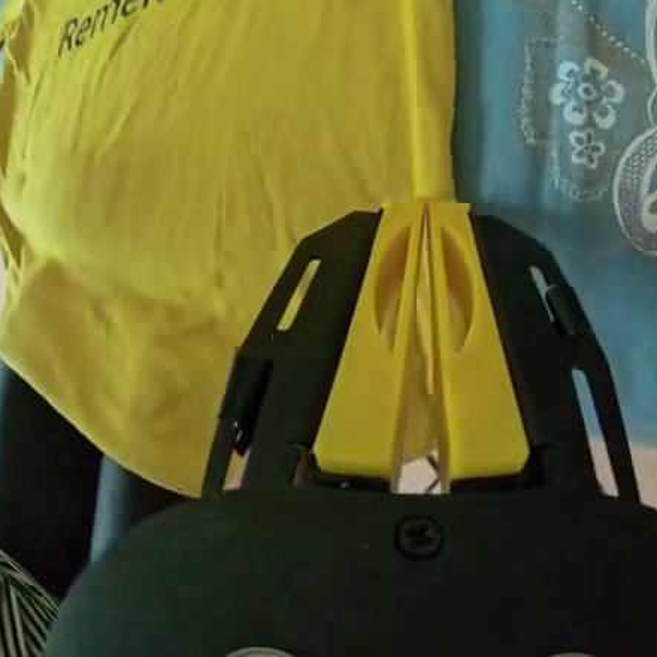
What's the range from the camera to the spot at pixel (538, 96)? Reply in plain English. The depth of the spot at pixel (538, 96) is 16.0cm.
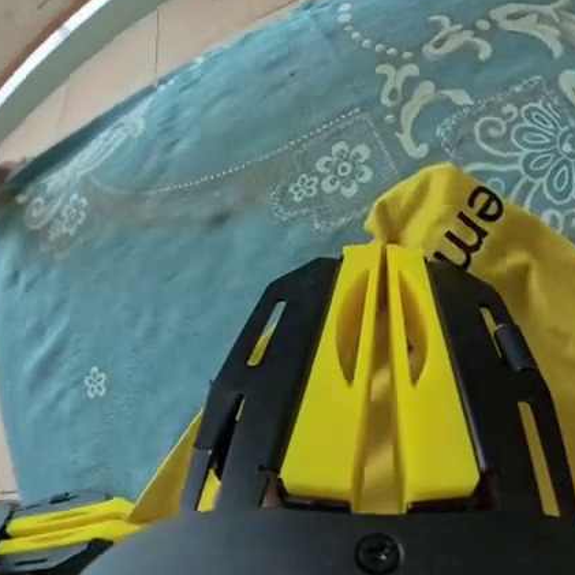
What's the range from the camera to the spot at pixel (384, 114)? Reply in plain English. The depth of the spot at pixel (384, 114) is 21.8cm.
